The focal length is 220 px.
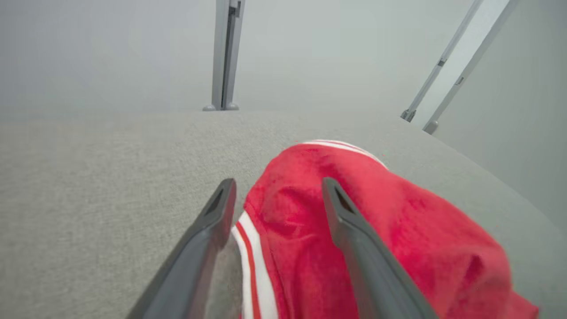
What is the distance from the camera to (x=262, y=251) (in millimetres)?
123

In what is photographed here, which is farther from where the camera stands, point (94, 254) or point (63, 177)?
point (63, 177)

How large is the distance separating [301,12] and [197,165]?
0.535m

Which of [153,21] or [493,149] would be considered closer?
[153,21]

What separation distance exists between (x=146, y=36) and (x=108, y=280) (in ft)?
1.547

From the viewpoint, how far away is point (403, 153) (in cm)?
40.2

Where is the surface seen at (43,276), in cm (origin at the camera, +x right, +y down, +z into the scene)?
(-14.5, 7.5, 12.4)

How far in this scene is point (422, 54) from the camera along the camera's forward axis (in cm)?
86.8

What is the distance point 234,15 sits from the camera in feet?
1.669

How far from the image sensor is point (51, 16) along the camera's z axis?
0.345m

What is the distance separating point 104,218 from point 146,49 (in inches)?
16.58

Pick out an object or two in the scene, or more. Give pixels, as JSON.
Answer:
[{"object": "garment", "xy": [398, 221]}]

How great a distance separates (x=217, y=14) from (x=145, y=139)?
37.5cm

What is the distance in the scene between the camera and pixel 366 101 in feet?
2.978

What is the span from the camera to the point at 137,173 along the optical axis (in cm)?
20.3

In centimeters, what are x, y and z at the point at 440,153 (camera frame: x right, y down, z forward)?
(34.5, 0.0, 46.5)

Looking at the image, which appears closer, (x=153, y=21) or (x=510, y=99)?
(x=153, y=21)

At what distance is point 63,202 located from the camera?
164 mm
